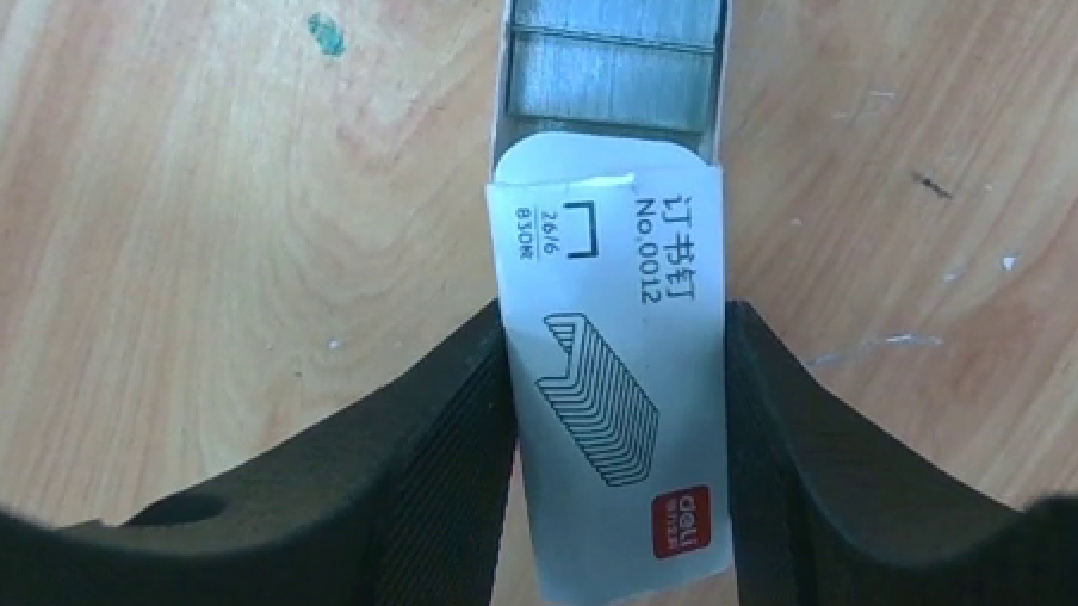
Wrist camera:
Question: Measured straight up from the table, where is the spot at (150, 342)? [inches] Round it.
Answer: 0in

